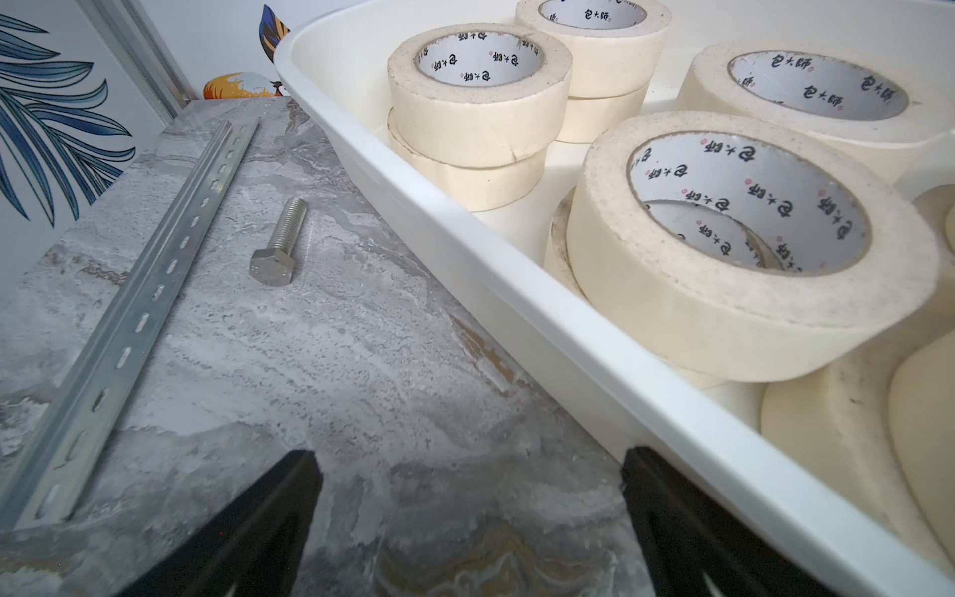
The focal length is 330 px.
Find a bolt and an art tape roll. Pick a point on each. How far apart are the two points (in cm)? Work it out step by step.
Bolt: at (273, 264), depth ≈ 19.1 cm
Art tape roll: at (445, 94), depth ≈ 17.4 cm
Difference across the image ≈ 12.9 cm
Depth difference = 19.1 − 17.4 = 1.7 cm
Distance = √(difference across the image² + depth difference²) = √(12.9² + 1.7²) = 13.0 cm
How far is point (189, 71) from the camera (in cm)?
37.3
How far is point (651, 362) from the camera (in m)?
0.072
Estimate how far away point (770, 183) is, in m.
0.137
